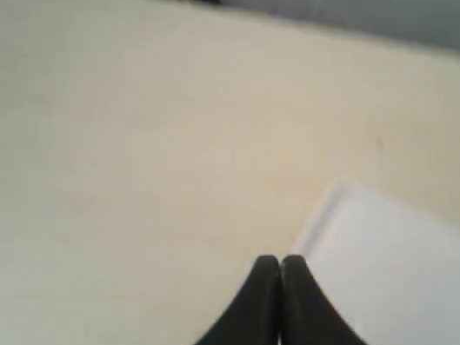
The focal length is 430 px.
> The tray at <409, 279>: still ahead of the fingertips after they advance 46 cm in the direction they face?
nope
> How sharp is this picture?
The picture is quite blurry, with soft edges throughout.
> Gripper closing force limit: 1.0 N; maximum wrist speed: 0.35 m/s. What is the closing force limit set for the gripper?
The gripper's closing force limit is 1.0 N.
> Which way should the end effector shift to line up with the tray at <409, 279>, left or right?
right
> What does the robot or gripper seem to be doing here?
Unclear, perhaps moving over a surface
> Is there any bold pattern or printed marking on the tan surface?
No, the tan surface looks plain, with only faint, soft variations in tone.
